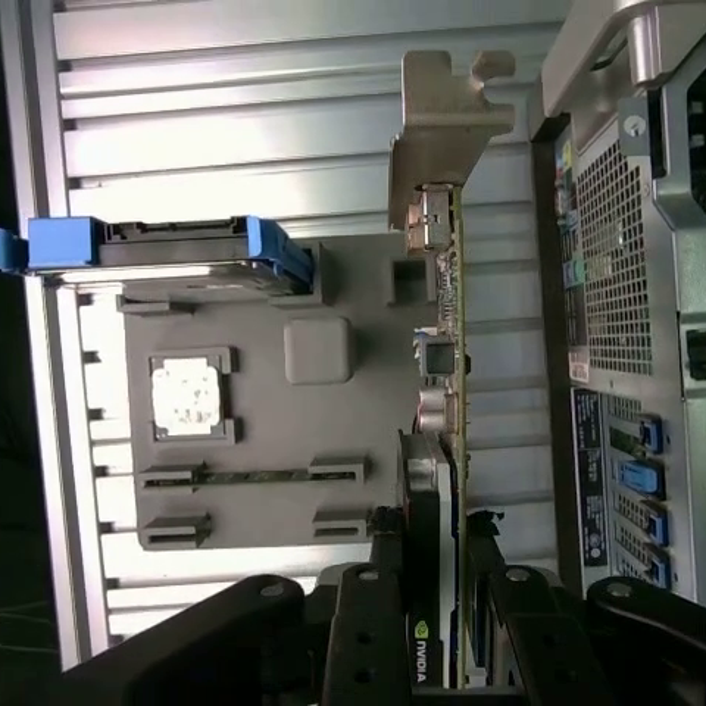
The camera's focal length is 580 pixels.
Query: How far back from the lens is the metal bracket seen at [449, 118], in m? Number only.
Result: 0.122
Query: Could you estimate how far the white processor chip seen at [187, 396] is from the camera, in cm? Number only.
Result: 37.4
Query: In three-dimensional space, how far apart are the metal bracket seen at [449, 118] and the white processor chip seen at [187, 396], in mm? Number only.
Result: 302
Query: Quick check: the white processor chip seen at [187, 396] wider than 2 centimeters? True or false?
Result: True
